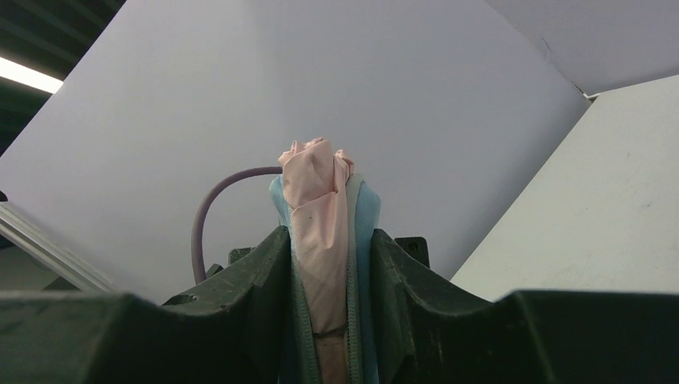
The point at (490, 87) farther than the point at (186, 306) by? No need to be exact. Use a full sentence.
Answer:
Along the optical axis, the point at (490, 87) is offset behind the point at (186, 306) by 736 mm.
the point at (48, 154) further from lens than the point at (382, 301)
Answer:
yes
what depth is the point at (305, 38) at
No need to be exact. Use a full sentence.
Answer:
Looking through the camera, the point at (305, 38) is about 750 mm away.
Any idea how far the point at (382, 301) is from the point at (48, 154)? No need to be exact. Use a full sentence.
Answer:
The actual distance between the point at (382, 301) and the point at (48, 154) is close to 871 mm.
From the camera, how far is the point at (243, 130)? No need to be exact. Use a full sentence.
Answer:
From the look of it, the point at (243, 130) is 750 mm from the camera.
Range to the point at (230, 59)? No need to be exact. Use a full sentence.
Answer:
Along the camera's viewing axis, the point at (230, 59) is 736 mm out.
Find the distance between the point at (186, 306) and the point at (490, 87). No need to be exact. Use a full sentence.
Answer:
The distance from the point at (186, 306) to the point at (490, 87) is 871 mm.
